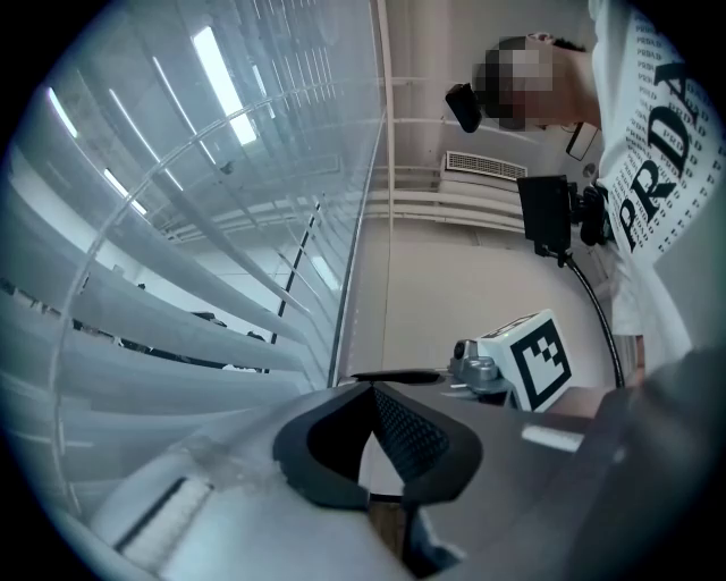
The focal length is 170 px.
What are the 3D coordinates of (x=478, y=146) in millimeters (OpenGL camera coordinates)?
(1060, 1320, -1132)

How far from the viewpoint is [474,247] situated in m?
1.711

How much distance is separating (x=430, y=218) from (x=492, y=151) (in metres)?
0.947

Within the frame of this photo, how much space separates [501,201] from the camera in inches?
54.68

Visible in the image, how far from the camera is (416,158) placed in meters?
1.343

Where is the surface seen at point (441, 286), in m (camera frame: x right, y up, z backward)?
(0.757, 0.027, -1.569)

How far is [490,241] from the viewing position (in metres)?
1.739

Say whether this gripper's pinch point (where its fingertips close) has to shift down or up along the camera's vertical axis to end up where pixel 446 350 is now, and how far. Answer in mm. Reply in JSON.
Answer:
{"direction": "down", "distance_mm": 471}

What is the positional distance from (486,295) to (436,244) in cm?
74.4

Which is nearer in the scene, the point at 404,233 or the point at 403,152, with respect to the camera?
the point at 403,152

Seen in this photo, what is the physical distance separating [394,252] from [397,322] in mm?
730

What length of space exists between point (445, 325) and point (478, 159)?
5.037ft

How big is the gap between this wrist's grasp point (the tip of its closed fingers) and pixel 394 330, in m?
1.402

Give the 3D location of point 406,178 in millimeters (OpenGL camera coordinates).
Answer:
(421, 1079, -1475)

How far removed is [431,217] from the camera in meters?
1.509

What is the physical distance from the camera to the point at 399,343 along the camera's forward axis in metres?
1.413

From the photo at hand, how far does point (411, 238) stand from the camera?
1796mm

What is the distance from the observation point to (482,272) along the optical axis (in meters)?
1.589

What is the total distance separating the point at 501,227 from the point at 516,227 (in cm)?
24.7

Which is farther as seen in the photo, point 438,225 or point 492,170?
point 438,225

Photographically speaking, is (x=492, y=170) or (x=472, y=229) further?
(x=472, y=229)

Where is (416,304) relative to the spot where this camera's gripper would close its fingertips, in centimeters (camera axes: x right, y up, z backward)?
(48.1, -8.7, -141.3)

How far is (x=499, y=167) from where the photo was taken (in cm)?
115.4

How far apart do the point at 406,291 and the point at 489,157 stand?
5.213 feet
